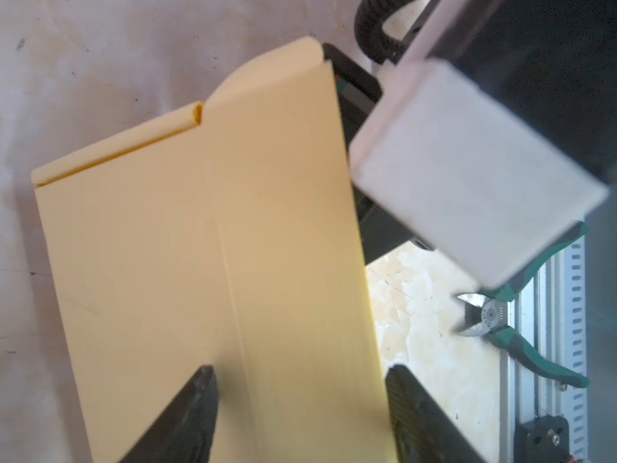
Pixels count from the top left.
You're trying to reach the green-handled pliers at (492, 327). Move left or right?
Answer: right
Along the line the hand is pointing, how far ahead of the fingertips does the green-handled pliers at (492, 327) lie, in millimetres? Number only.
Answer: 127
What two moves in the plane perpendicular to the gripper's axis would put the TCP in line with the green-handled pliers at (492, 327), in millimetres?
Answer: right by 166 and down by 111
